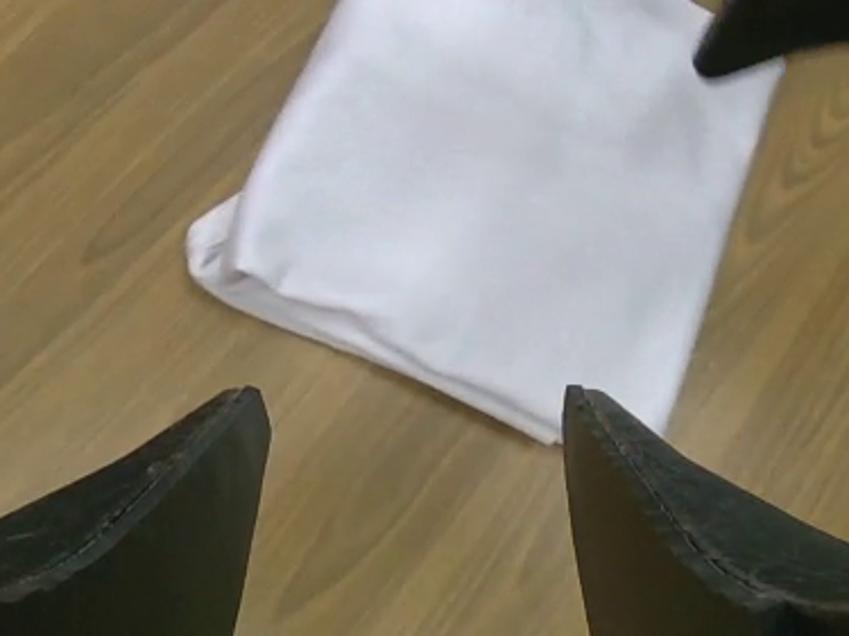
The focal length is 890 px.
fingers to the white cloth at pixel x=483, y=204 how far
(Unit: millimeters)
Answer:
245 millimeters
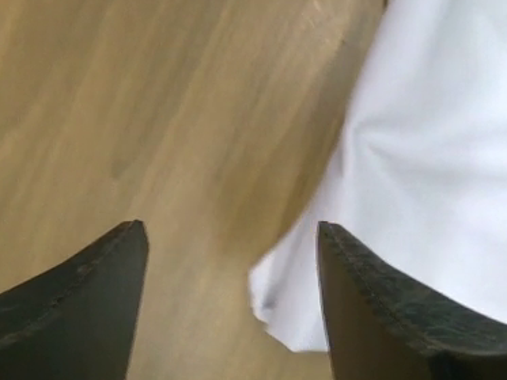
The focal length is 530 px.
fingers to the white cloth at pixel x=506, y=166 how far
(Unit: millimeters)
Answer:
153 millimeters
